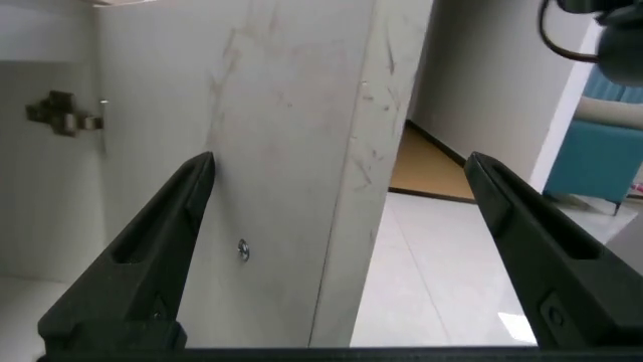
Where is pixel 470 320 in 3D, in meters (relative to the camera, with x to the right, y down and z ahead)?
(0.495, 0.442, 1.073)

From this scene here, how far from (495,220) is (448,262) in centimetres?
137.0

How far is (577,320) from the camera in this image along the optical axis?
7.8 centimetres

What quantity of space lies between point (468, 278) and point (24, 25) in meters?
1.412

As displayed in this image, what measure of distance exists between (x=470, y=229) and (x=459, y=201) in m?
0.384

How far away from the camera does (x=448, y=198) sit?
2.002 metres

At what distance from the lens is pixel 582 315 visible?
0.076 metres

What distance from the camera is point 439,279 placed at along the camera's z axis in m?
1.243

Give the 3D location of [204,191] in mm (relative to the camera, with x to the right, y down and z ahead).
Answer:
(-42, 2, 119)

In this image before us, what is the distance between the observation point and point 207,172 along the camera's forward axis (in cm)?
12.3

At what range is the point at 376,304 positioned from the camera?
1027mm

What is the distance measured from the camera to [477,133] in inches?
89.46

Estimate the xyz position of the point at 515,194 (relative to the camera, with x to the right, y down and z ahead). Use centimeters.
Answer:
(6.5, 0.3, 10.8)

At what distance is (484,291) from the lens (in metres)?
1.226

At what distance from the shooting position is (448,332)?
100.1cm

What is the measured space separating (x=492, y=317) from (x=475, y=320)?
71 millimetres
